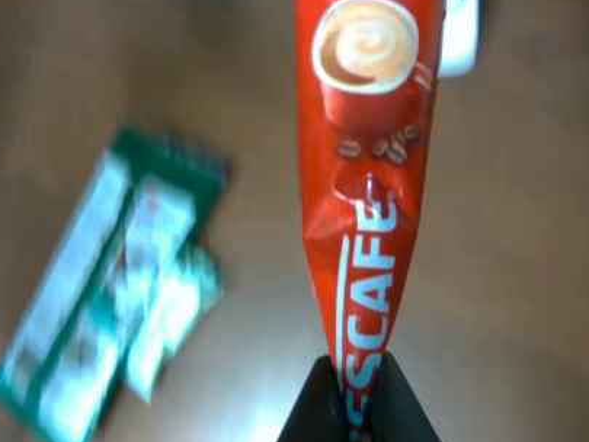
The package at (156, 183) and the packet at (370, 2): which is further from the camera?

the package

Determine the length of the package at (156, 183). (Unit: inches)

12.1 in

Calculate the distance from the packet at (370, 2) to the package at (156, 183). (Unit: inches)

16.0 in

